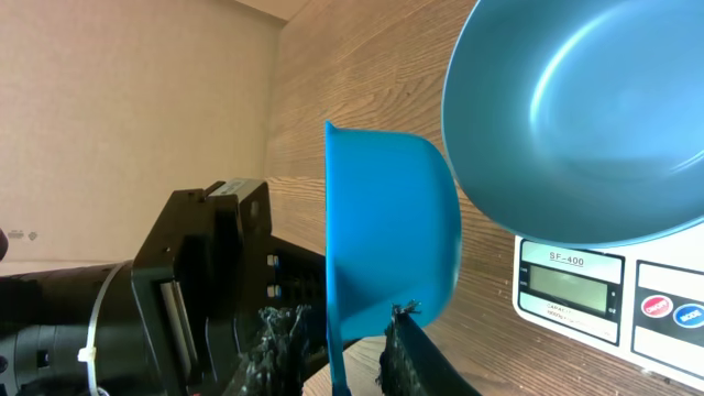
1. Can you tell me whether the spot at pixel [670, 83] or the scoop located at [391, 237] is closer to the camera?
the scoop located at [391, 237]
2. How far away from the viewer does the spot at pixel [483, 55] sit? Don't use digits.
nine inches
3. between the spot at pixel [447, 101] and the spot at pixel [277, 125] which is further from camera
the spot at pixel [277, 125]
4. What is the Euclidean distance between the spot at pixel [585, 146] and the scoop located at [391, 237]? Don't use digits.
seven inches
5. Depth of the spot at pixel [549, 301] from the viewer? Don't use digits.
ten inches
